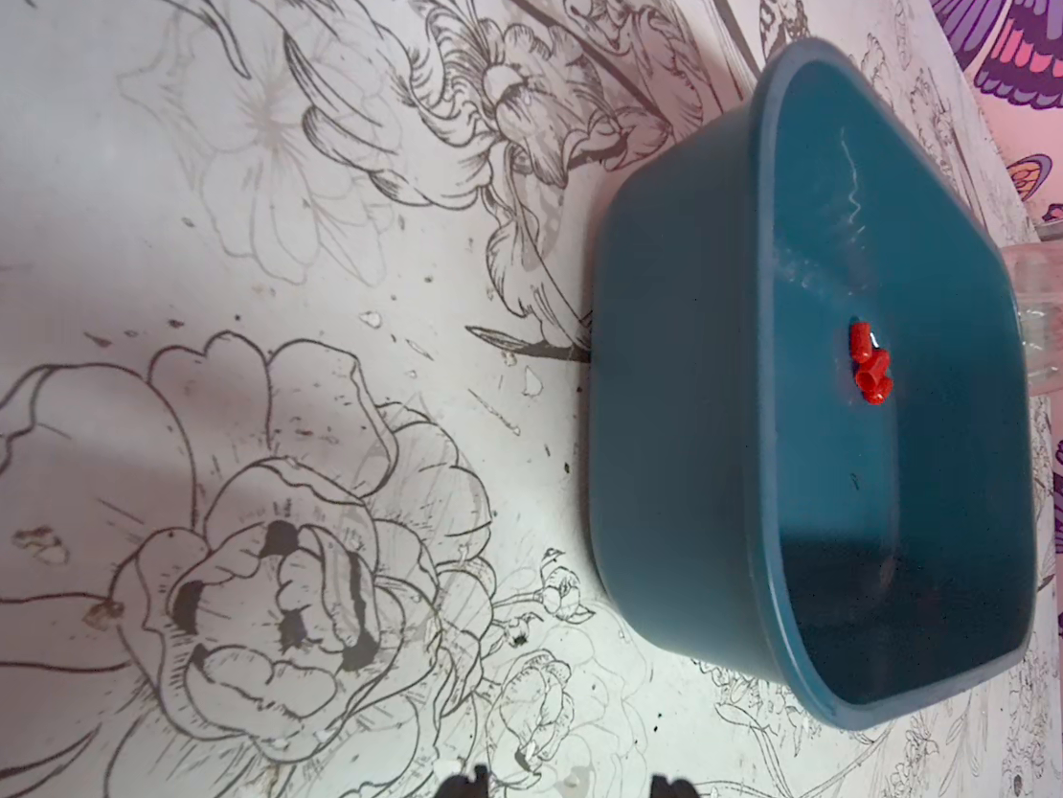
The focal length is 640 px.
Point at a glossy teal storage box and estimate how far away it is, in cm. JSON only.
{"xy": [817, 540], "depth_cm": 26.4}
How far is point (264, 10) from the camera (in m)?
0.14
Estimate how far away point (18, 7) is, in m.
0.11
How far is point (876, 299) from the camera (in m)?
0.29
